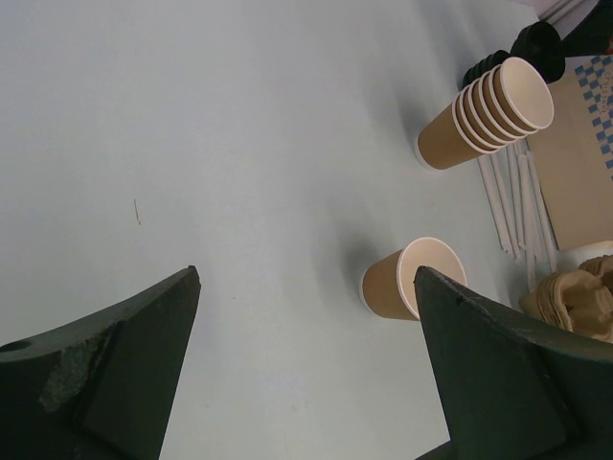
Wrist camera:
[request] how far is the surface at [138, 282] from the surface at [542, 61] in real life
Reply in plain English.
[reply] Measured point to point, the surface at [542, 61] and the surface at [138, 282] are 62.7 centimeters apart.
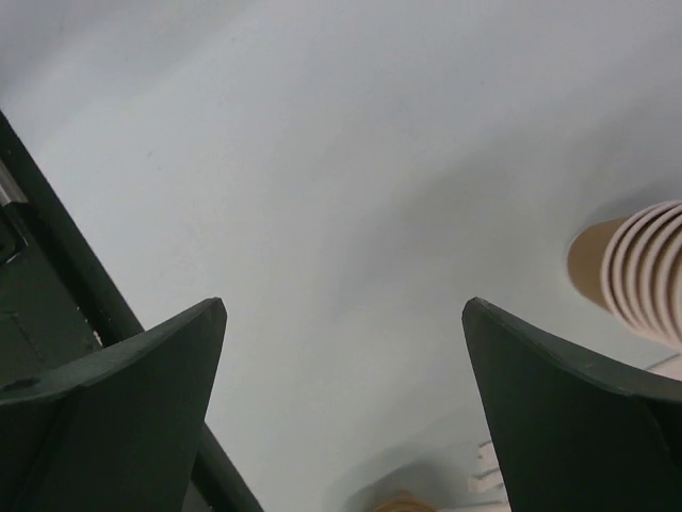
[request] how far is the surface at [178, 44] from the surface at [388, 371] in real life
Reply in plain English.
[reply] Measured point to point, the surface at [388, 371] and the surface at [178, 44] are 34.1 centimeters apart.
